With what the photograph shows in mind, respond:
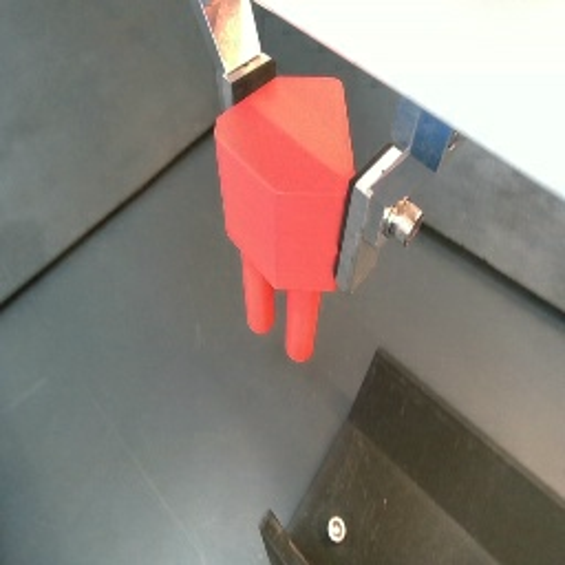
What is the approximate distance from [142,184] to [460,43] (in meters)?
0.318

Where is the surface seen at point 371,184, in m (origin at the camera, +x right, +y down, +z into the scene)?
(0.029, -0.023, 0.104)

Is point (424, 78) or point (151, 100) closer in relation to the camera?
point (424, 78)

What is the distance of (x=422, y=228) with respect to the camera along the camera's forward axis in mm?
300

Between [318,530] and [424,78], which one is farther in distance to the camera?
[318,530]

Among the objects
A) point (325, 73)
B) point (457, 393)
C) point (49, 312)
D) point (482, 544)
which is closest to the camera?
point (482, 544)

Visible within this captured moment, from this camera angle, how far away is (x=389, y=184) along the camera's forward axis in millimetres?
103

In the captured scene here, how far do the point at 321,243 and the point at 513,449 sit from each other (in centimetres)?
17.7

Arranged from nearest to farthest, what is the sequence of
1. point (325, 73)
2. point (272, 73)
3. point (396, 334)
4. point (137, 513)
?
point (272, 73) < point (137, 513) < point (396, 334) < point (325, 73)

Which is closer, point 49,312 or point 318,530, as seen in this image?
point 318,530

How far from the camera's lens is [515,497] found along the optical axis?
0.567ft

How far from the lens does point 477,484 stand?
18.1 centimetres

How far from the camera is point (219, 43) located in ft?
0.431

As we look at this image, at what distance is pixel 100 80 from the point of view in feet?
1.016

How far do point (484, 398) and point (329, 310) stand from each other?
4.41 inches

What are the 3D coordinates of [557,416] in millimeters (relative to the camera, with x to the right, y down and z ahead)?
(181, 63, 220)

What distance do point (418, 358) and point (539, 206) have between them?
12.3cm

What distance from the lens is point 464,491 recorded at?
0.185m

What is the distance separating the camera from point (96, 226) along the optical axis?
312 mm

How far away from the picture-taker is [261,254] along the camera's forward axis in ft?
0.470

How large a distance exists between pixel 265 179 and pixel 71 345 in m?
0.214

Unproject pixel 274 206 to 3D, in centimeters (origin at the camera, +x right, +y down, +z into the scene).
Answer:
(0.0, -2.1, 12.1)

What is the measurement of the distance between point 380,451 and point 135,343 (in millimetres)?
180
